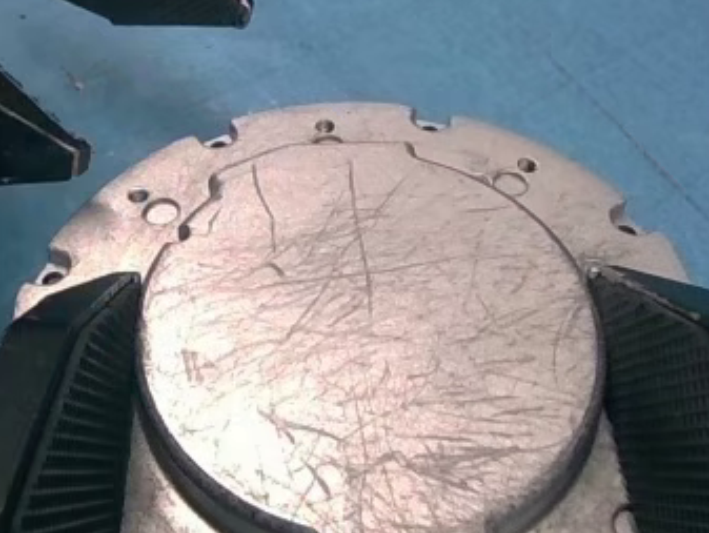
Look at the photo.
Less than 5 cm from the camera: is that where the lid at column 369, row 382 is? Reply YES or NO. NO.
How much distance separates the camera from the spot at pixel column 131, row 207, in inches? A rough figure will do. 4 in.
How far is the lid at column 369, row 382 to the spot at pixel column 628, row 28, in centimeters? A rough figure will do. 17 cm.
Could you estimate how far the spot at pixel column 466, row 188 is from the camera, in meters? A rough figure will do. 0.11 m.
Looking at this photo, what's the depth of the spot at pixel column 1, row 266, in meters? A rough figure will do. 0.17 m.
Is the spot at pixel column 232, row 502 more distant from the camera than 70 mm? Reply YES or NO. YES.
